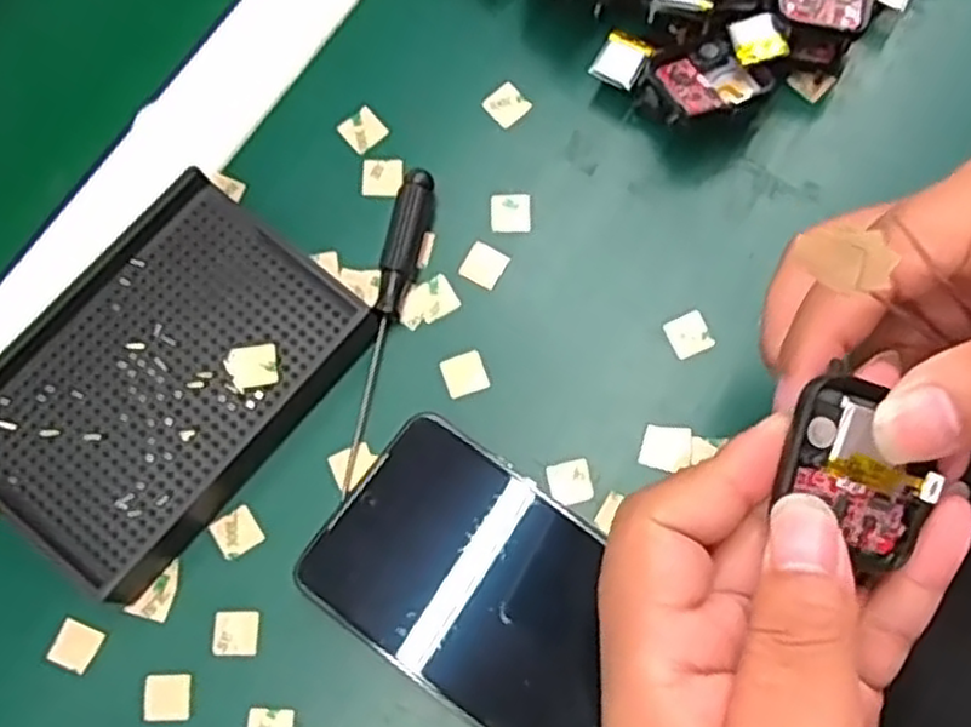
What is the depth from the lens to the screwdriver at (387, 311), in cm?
33.3
